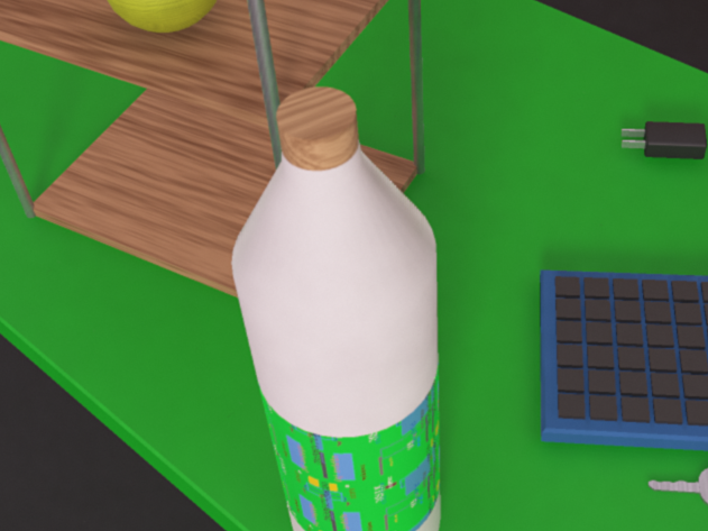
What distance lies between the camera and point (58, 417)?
1557mm

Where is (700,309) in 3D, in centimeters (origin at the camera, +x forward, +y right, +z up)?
(69.5, 22.6, -2.8)

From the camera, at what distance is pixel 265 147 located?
0.84m

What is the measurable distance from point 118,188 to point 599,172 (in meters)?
0.37

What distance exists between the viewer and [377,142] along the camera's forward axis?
33.19 inches

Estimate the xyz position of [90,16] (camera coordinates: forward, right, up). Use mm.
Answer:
(664, -166, 157)

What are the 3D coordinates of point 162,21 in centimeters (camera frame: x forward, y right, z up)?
(61.7, -11.2, 14.2)

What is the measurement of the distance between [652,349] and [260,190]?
31.1 cm

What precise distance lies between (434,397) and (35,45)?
1.111 feet

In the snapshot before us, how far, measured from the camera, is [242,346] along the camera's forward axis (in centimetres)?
71.8

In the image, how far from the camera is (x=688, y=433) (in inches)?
25.00

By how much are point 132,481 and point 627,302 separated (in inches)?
37.79

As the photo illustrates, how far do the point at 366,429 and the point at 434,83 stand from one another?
0.47 metres

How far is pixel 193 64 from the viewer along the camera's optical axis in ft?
2.05

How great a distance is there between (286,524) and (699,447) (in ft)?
0.82

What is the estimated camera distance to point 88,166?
836 millimetres

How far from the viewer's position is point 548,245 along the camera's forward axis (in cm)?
75.9

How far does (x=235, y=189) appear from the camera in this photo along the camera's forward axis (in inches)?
31.81
